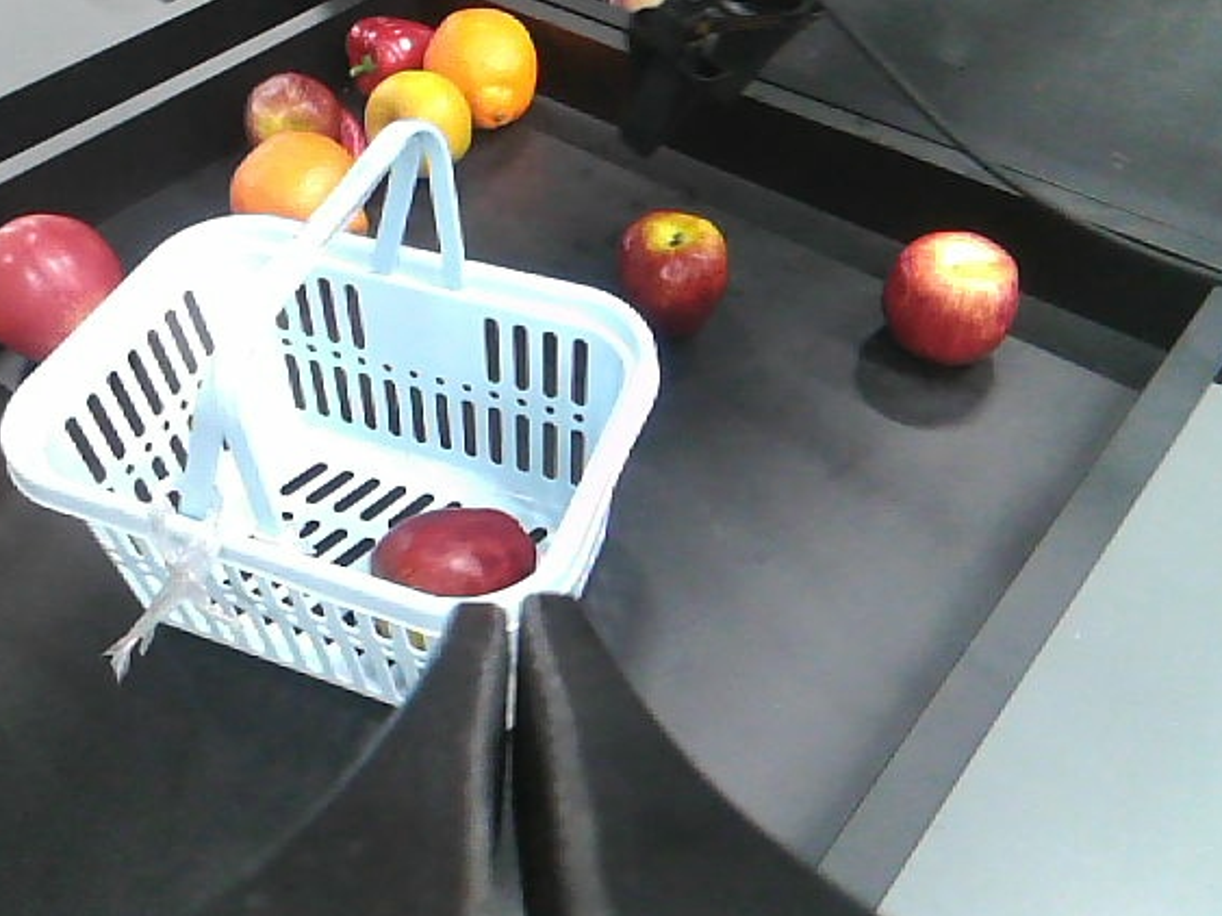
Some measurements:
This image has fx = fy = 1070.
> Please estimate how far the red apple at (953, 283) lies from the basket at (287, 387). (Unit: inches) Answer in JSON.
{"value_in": 15.8}
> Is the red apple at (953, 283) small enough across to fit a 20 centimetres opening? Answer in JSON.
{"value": true}
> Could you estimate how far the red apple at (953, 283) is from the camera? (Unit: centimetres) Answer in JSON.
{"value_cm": 63.4}
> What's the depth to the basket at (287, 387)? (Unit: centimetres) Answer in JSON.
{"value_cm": 64.5}
